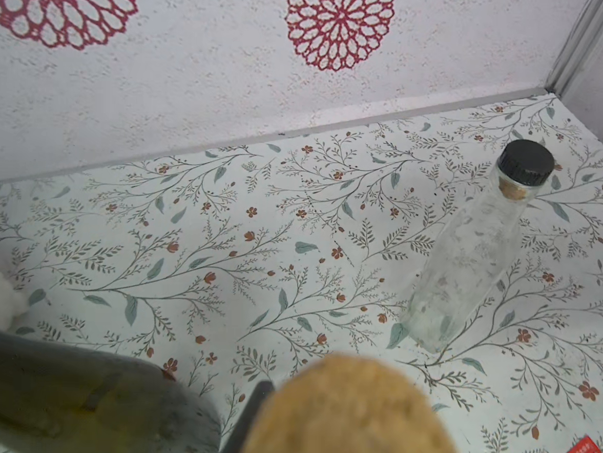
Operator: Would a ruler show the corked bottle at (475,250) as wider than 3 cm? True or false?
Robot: True.
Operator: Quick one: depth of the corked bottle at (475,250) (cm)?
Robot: Roughly 26.7 cm from the viewpoint.
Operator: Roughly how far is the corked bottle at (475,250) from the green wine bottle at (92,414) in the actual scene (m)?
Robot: About 0.264 m, straight-line.
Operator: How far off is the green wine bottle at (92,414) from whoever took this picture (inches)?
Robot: I'd say 7.3 in.
